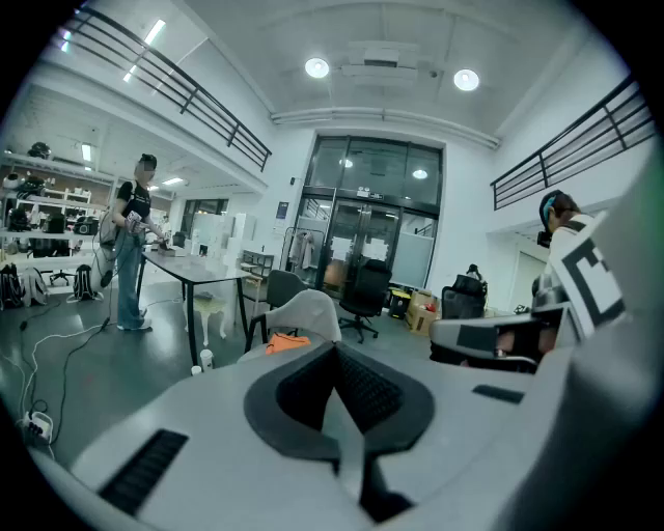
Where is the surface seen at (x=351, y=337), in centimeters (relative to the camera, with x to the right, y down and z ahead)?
(26.9, 99.2, 205.1)

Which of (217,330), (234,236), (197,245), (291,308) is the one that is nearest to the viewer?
(291,308)

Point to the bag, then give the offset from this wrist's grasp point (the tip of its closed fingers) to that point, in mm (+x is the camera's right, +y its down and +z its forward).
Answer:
(284, 341), offset (-274, 378, 713)

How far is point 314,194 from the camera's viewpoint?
154.14 inches

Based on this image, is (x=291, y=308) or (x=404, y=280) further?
(x=404, y=280)

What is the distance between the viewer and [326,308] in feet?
3.207

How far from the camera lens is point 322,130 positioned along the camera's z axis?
143.61 inches

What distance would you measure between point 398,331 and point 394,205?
278.7cm

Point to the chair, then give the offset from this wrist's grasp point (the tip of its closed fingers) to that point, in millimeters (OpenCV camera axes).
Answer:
(308, 313), offset (-162, 266, 905)

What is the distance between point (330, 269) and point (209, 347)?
3024 millimetres

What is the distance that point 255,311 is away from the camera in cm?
158.2

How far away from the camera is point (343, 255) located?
3802 mm

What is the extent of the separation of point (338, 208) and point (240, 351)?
141.84 inches

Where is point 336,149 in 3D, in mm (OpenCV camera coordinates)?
(141, -3335, 3903)

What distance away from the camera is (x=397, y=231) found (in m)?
3.511

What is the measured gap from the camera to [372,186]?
366.5 cm

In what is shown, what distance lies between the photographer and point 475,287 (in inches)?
49.64

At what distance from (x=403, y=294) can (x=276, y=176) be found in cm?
444.8
